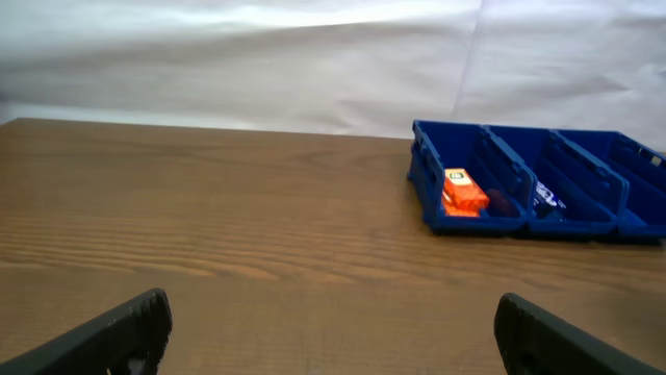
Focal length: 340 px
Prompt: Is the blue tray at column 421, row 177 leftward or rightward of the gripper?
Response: I'd say right.

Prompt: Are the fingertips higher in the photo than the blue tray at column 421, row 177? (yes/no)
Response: No.

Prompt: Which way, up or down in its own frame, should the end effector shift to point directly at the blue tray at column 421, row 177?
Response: The gripper should go down.

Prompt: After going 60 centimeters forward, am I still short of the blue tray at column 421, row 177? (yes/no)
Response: no

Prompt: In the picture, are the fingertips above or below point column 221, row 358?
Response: In the picture, the fingertips are above point column 221, row 358.

